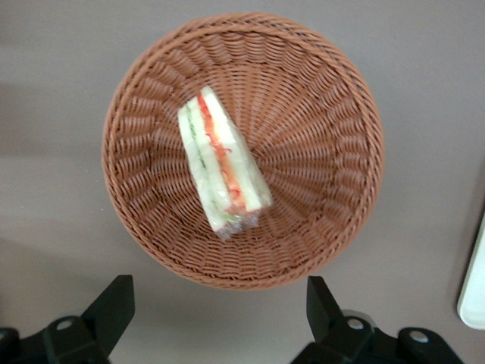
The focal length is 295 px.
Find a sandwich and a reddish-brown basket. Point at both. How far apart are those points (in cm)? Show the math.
Sandwich: pixel (222, 168), depth ≈ 25.7 cm
Reddish-brown basket: pixel (333, 92), depth ≈ 30.0 cm
Gap across the image ≈ 13.7 cm
Depth gap = 30.0 - 25.7 = 4.3 cm
Total distance = √(gap across the image² + depth gap²) = √(13.7² + 4.3²) = 14.4 cm
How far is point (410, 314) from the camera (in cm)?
41.7
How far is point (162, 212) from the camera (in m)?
0.361
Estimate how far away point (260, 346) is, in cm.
43.5
